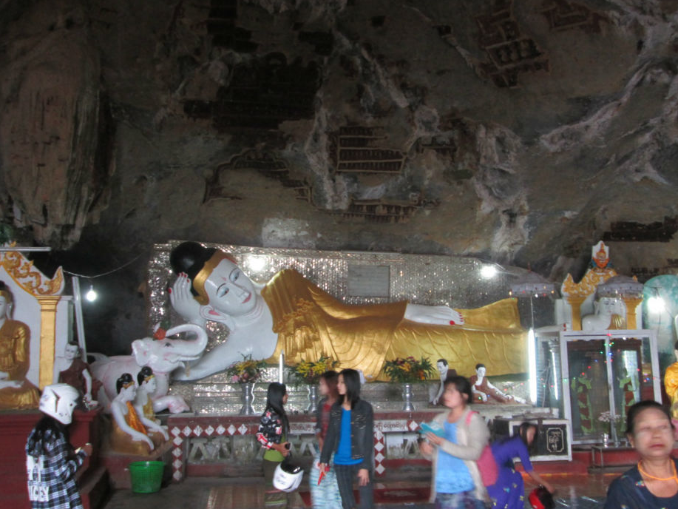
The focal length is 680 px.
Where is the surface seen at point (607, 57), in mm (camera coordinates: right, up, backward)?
(3093, 2272, -7820)

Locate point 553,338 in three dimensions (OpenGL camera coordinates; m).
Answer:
(2.61, -1.02, -8.32)

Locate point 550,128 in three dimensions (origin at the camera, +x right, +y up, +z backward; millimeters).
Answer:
(2750, 1641, -8839)

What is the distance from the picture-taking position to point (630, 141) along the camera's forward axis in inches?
364

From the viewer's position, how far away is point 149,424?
715cm

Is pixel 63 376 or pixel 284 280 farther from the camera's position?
pixel 284 280

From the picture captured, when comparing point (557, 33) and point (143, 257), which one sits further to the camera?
point (143, 257)

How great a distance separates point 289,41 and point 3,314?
4.38 metres

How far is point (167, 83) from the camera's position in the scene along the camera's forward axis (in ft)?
25.9

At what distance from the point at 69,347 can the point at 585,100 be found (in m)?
6.54

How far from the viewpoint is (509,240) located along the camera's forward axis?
10.5m

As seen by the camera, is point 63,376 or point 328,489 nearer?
point 328,489

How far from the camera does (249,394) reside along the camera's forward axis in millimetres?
7799

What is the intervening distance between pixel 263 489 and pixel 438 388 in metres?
2.69

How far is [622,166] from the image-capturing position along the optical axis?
973 centimetres

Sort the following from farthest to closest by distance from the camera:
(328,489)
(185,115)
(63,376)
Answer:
(185,115) → (63,376) → (328,489)

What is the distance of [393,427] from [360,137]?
3.84 metres

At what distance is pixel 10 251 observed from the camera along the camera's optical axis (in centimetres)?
679

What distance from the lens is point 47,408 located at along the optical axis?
348 cm

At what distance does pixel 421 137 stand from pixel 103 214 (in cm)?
439

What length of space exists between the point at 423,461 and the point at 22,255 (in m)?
4.73

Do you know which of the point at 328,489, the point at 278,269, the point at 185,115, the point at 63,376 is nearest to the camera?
the point at 328,489

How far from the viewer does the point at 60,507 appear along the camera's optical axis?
3.53 metres
